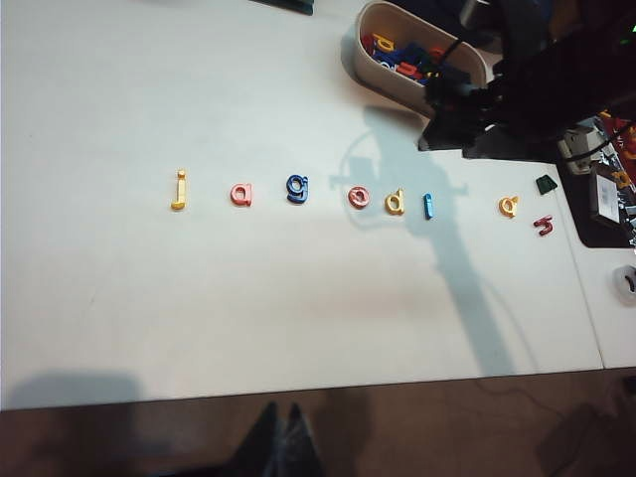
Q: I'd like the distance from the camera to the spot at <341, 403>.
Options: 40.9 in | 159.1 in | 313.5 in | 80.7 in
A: 40.9 in
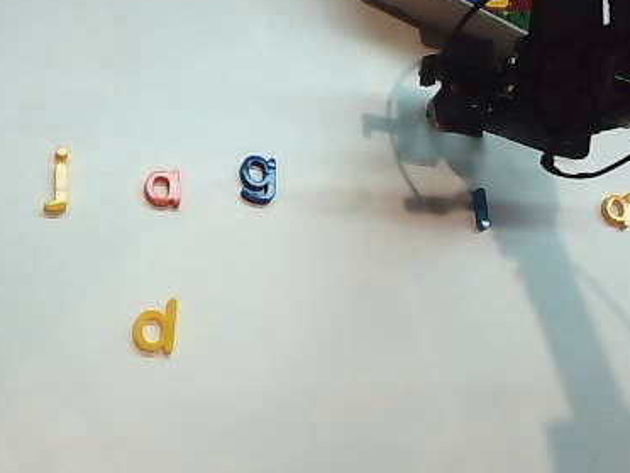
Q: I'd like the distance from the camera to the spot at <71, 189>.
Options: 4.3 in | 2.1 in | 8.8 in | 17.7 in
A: 17.7 in
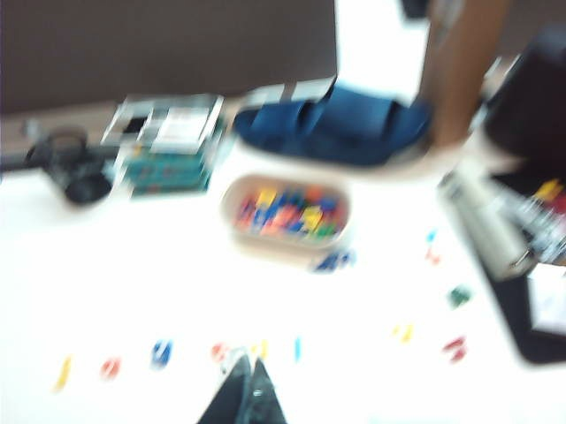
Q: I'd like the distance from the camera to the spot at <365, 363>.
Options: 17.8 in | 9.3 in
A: 17.8 in
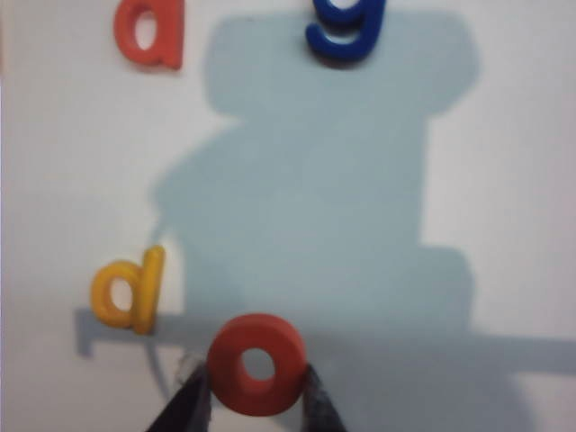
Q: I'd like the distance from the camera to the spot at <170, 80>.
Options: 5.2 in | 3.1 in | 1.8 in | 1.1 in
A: 5.2 in
